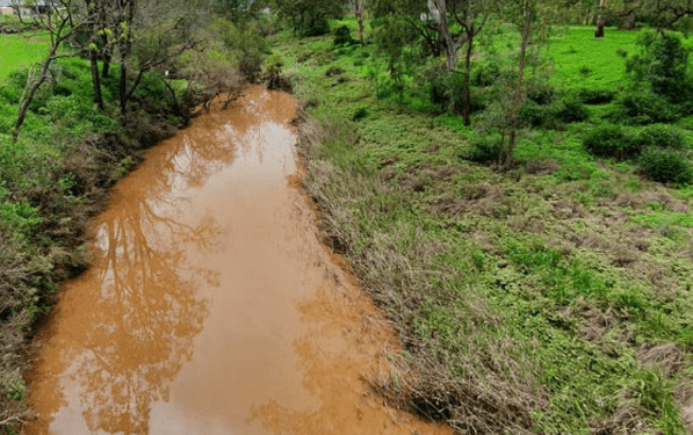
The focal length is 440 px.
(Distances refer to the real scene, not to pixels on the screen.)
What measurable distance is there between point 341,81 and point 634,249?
1754cm

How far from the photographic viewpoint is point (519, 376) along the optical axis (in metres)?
6.13

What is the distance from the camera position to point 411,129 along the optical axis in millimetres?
14759

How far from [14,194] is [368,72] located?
18.4 meters

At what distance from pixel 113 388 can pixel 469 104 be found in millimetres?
13130

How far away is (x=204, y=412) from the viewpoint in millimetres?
6282

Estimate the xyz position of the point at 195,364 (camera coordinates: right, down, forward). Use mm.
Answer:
(-2399, 2205, 6962)

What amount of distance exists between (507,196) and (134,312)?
7796 mm

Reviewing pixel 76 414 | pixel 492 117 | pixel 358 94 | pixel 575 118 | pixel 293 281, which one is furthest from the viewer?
pixel 358 94

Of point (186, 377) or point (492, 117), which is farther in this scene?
point (492, 117)

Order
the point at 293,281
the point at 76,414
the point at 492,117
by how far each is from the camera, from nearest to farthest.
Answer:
the point at 76,414
the point at 293,281
the point at 492,117

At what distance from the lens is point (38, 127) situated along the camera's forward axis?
10763 mm

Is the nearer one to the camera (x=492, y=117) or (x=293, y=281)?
(x=293, y=281)

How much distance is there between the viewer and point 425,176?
1133 centimetres

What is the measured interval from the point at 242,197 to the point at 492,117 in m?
6.85

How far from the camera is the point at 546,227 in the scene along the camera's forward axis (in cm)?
899

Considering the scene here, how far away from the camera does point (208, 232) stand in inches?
412

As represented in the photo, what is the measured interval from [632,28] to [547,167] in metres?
22.2

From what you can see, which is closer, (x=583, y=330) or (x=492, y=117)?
(x=583, y=330)

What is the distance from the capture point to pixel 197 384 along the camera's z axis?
6.64 m

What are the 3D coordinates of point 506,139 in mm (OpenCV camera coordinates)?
(3960, -2213, 12546)

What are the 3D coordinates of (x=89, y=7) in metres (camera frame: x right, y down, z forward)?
(-7.68, -6.28, 10.94)

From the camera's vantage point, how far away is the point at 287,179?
13.7 metres
